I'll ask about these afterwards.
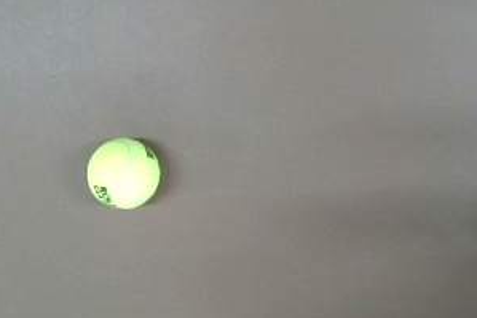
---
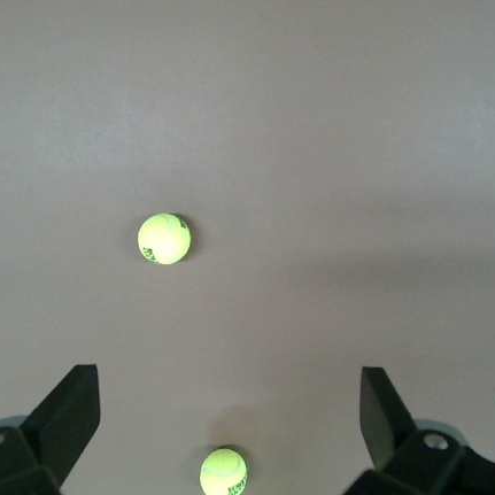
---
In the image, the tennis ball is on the left.
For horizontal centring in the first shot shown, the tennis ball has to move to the right.
